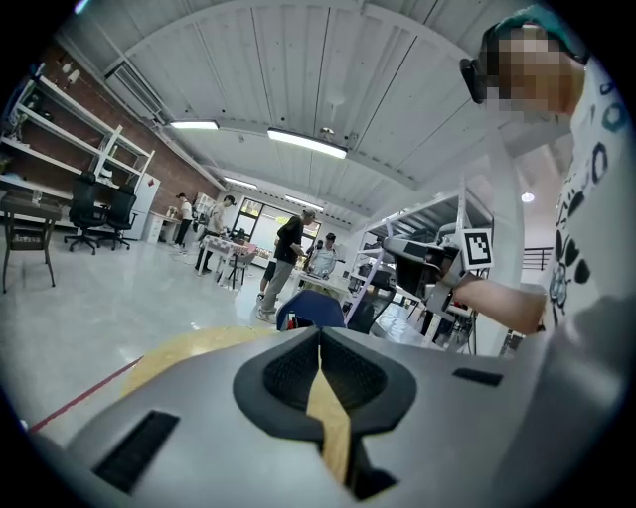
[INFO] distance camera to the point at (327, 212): 4.72 metres
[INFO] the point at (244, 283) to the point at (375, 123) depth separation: 1.70 metres
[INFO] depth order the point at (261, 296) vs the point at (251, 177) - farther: the point at (251, 177)
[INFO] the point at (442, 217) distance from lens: 1.32 metres
